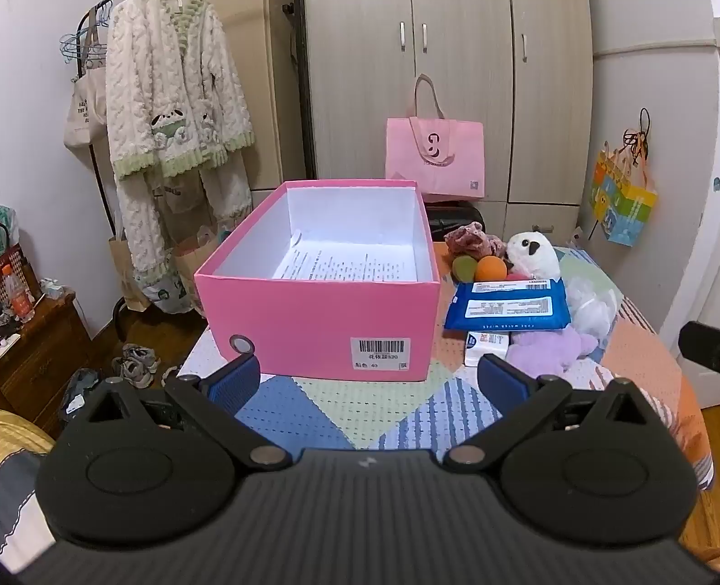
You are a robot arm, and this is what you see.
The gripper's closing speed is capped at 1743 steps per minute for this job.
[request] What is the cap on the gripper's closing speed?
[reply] 1743 steps per minute
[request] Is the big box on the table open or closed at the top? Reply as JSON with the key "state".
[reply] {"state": "open"}
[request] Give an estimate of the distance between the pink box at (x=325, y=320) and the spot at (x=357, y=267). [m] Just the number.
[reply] 0.22
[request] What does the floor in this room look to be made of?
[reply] The floor looks like it is made of brown wood or a wood-look material.
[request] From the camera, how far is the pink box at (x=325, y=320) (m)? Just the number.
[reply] 0.27
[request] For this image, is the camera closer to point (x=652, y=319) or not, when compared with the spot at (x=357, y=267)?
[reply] nope
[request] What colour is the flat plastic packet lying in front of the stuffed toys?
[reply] Blue with white labels
